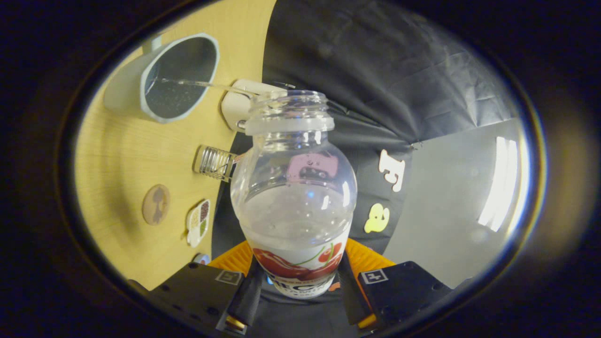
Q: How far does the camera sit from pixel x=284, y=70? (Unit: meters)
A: about 0.708 m
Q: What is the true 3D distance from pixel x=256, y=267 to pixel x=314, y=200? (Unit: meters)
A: about 0.072 m
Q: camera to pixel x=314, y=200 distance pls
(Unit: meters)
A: about 0.068 m
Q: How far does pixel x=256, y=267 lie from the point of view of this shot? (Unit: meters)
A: about 0.084 m
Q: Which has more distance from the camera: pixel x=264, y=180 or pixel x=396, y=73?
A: pixel x=396, y=73
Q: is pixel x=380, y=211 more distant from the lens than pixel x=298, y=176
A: yes
